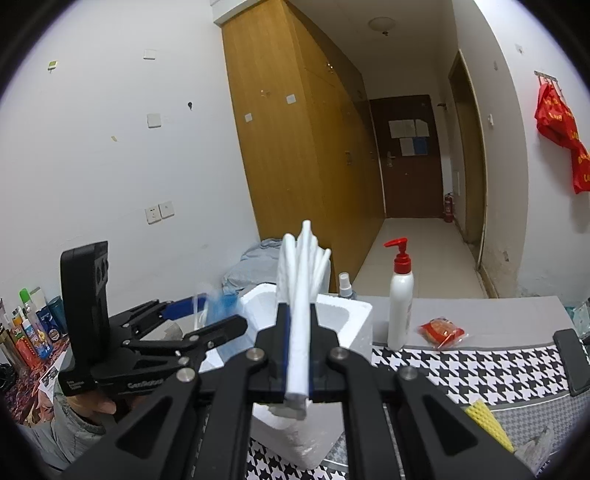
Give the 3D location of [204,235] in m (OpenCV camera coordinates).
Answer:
(-0.561, -0.097, 1.304)

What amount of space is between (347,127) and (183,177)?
154.4 cm

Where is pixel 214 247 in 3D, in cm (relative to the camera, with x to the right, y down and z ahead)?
(-51.8, -2.4, 137.9)

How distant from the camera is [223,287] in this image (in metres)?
1.39

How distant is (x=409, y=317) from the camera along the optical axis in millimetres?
332

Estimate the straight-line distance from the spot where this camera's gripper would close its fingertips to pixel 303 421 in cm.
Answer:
9.4

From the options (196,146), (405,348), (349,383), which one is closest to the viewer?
(349,383)

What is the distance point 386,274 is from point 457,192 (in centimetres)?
181.2

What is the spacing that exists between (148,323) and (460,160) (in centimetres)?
310.5

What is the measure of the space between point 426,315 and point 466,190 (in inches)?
96.88

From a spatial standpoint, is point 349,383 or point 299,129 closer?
point 349,383

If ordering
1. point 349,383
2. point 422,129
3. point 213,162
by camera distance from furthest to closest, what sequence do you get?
point 422,129, point 213,162, point 349,383

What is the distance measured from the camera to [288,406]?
7.1 centimetres

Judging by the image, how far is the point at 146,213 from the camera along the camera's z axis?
3.170ft

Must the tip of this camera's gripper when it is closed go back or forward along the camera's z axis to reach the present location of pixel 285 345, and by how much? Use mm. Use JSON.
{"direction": "back", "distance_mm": 49}

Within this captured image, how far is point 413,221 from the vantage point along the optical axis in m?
3.23

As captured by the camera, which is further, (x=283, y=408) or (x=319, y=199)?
(x=319, y=199)

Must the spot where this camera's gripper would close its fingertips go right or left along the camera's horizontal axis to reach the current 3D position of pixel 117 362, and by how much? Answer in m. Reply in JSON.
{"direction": "left", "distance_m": 0.122}

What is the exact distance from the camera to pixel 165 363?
114mm

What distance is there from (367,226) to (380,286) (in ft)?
2.74

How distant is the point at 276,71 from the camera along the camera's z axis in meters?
1.15

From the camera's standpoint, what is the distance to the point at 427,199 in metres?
3.15

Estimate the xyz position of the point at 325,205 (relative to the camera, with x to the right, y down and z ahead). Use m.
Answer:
(0.194, -0.295, 1.432)

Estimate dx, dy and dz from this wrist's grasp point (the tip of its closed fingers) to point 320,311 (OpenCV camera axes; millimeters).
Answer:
(30, 39, 146)

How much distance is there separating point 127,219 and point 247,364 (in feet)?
3.80

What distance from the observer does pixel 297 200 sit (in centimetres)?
148.9

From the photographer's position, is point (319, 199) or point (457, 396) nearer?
point (457, 396)
